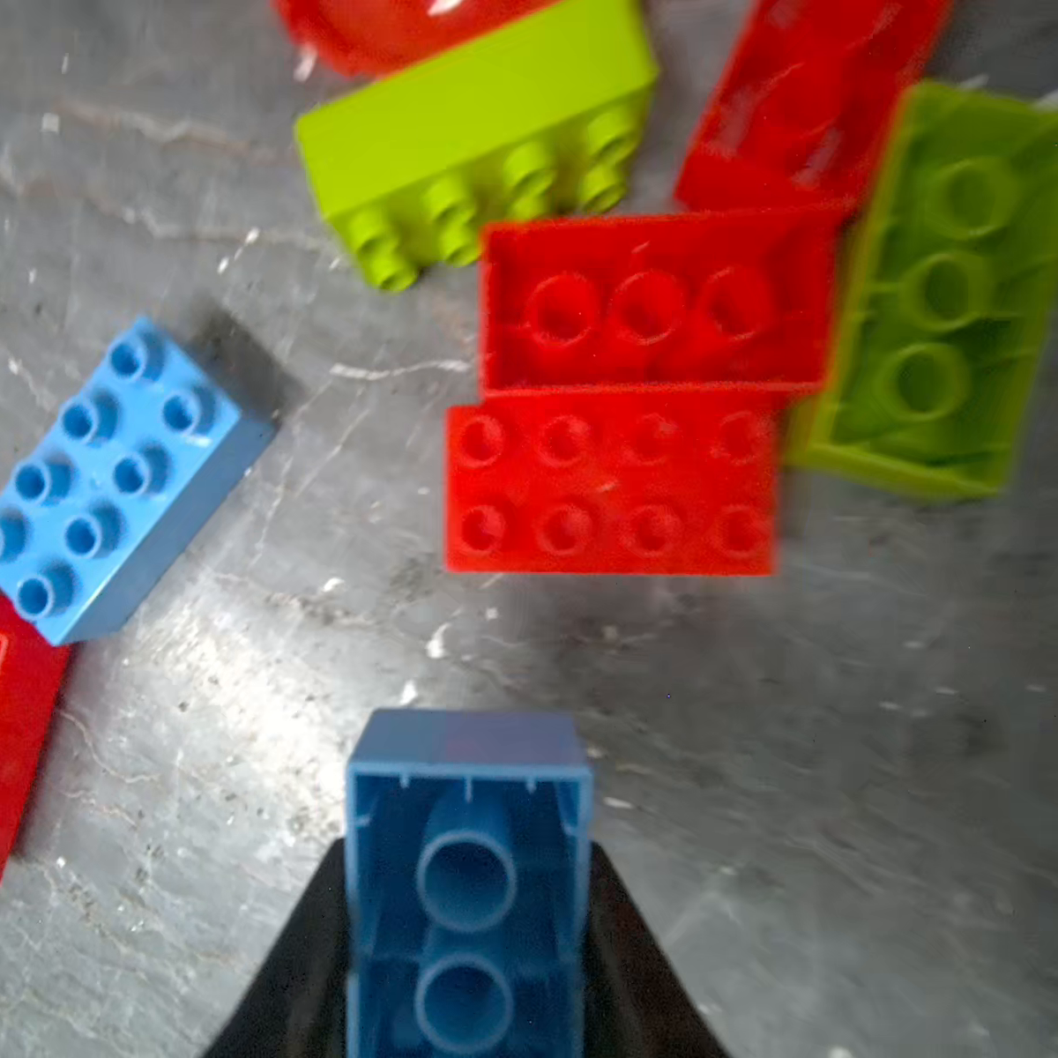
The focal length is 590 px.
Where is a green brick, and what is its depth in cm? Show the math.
Pixel: (505, 130)
Edges: (326, 219), (657, 72)
Apparent size = √((657 − 326)² + (219 − 72)²) = 362 px
Real size ≈ 6.4 cm
Depth = focal length × real size ÷ apparent size = 590 × 6.4 ÷ 362 = 10.4 cm
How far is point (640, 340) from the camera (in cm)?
11.2
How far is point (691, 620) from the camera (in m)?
0.131
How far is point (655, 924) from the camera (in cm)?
13.2
